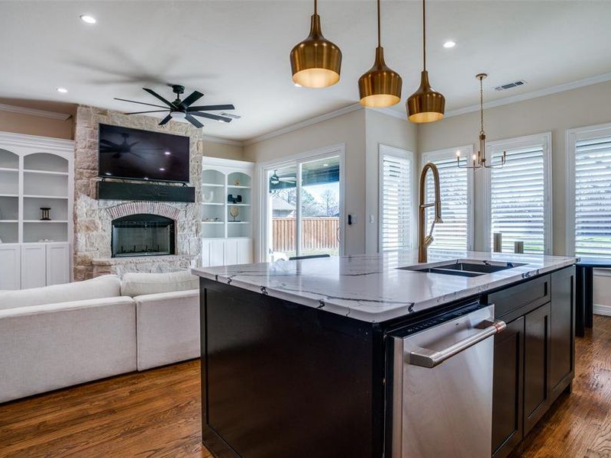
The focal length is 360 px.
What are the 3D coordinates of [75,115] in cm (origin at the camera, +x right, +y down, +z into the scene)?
(-343, -169, 542)

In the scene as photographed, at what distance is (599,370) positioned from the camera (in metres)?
2.69

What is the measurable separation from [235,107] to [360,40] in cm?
254

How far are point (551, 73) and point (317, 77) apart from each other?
12.1 feet

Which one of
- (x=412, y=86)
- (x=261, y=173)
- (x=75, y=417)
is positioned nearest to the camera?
(x=75, y=417)

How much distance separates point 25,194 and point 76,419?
15.4 ft

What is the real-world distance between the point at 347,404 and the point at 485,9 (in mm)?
3188

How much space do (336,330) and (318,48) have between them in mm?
1209

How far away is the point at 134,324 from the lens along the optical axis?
2.70 metres

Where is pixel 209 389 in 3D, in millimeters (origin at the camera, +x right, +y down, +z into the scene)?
(-475, 801, 1789)

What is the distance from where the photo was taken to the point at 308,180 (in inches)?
242

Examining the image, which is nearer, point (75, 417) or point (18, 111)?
point (75, 417)

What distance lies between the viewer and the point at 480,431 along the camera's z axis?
1.30 metres

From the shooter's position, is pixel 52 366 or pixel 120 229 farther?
pixel 120 229

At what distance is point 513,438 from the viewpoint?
5.22 ft

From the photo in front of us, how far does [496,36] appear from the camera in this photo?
324 centimetres

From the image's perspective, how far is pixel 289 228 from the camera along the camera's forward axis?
658 cm

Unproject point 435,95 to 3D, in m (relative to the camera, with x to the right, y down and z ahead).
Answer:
(0.78, -0.80, 2.12)

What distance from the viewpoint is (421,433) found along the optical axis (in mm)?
1064

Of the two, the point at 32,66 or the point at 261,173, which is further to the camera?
the point at 261,173

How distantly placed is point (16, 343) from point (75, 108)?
427cm

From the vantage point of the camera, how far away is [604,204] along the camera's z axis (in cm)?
407

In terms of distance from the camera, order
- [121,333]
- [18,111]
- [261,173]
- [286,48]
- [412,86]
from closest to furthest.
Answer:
[121,333] → [286,48] → [412,86] → [18,111] → [261,173]
